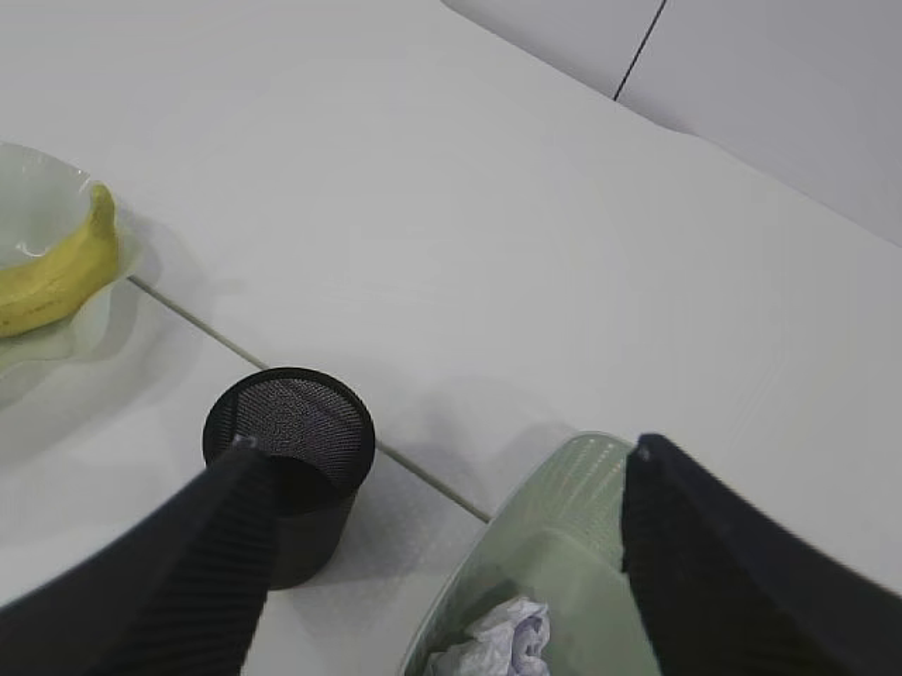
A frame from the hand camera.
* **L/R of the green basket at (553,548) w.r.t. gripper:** Right.
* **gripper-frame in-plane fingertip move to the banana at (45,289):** Left by 9.7 in, down by 3.7 in.
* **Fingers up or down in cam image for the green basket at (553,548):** Down.
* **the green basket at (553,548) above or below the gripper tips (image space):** Below.
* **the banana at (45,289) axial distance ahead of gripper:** 12.2 in.
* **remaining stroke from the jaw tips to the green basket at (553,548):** 9.6 in.
